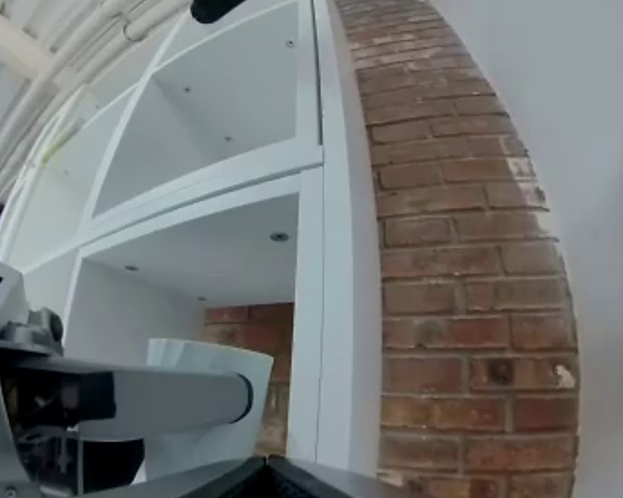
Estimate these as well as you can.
In this image, the surface at (x=464, y=158) is behind the surface at (x=493, y=259) by roughly 94mm.
The real-world distance between the surface at (x=335, y=493) and the surface at (x=431, y=475) is approximately 374mm.
Checking the surface at (x=292, y=442) against the surface at (x=87, y=149), the farther from the camera turns out to be the surface at (x=87, y=149).
Of the surface at (x=431, y=475) and the surface at (x=93, y=379), nearest the camera position is the surface at (x=93, y=379).
The picture puts the surface at (x=335, y=493) at a depth of 64mm.
From the surface at (x=292, y=442) to the surface at (x=464, y=158) it is 563mm.
